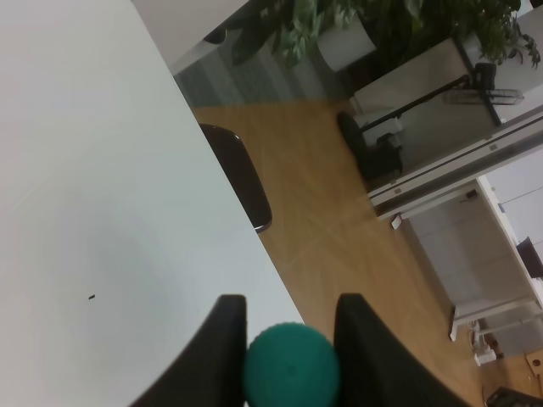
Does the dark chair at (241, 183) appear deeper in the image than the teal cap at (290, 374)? Yes.
